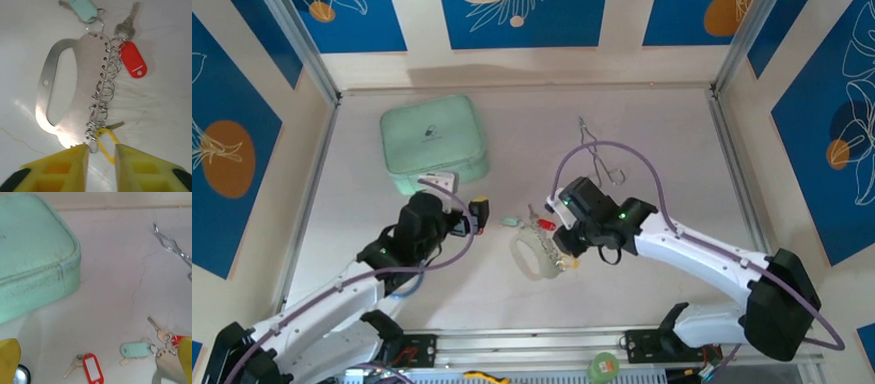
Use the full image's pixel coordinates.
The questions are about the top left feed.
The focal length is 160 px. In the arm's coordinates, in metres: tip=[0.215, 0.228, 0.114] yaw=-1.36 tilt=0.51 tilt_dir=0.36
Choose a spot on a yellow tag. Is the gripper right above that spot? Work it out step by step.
Yellow tag: at (103, 131)
Going straight down, the gripper lands at: (108, 126)
Error right in the picture ~ -0.006 m
Error up in the picture ~ -0.006 m
Picture right, in the arm's axes = (cos(yaw), sin(yaw)) = (cos(-1.36), sin(-1.36)) = (0.209, -0.978)
Picture up, in the arm's axes = (-sin(yaw), cos(yaw)) = (0.978, 0.209)
Move = error right * picture right + error up * picture up = -0.006 * (0.209, -0.978) + (-0.006) * (0.978, 0.209) = (-0.007, 0.005) m
Goal = tip + move = (0.215, 0.228) + (-0.007, 0.005) = (0.208, 0.233) m
Distance to move = sqrt((-0.007)**2 + 0.005**2) = 0.009 m
Lined up (within 0.02 m)? 0.009 < 0.02, so yes
